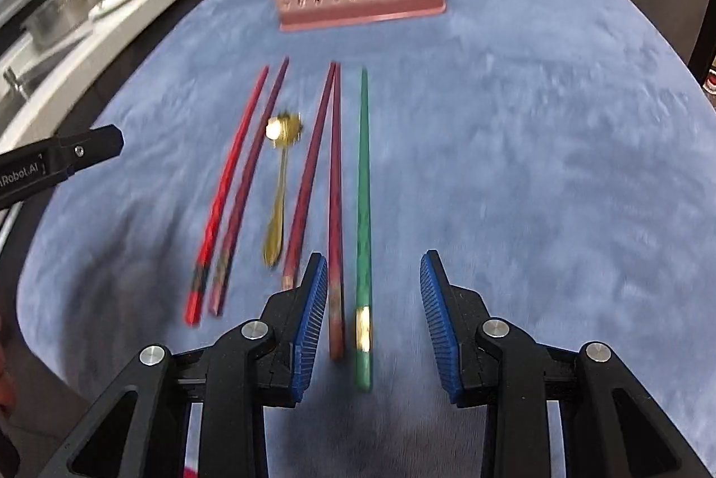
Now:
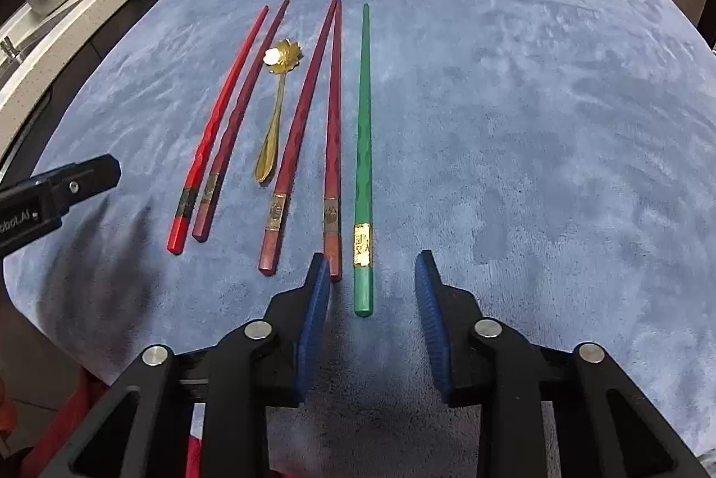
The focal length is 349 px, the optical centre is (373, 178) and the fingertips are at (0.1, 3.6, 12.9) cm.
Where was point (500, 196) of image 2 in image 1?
[488, 281]
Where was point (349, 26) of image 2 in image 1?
[347, 94]
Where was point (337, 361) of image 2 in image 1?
[341, 426]
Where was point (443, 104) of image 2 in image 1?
[438, 186]
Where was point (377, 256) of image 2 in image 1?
[376, 339]
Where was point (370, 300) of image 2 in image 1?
[370, 378]
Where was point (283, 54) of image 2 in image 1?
[284, 128]
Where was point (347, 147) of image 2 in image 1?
[348, 231]
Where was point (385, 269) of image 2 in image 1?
[383, 351]
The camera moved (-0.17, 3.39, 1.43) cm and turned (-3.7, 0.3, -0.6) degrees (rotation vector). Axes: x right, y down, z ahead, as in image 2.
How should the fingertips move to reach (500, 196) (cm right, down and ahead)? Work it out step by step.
Match in image 1: (488, 281)
Lens distortion: too large to triangulate
Depth by eye ≈ 15.4 cm
Right of the camera ≈ 5.9 cm
Down from the camera ≈ 0.9 cm
From the fingertips = (right, down, depth) - fingertips = (5.9, 0.9, 15.4) - (0.1, 3.6, 12.9) = (5.8, -2.7, 2.5) cm
Between the fingers? no
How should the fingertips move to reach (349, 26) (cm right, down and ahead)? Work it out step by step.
Match in image 1: (347, 94)
Lens distortion: too large to triangulate
Depth by eye ≈ 25.2 cm
Right of the camera ≈ -1.9 cm
Down from the camera ≈ -11.8 cm
From the fingertips = (right, down, depth) - fingertips = (-1.9, -11.8, 25.2) - (0.1, 3.6, 12.9) = (-2.0, -15.4, 12.3) cm
Between the fingers? no
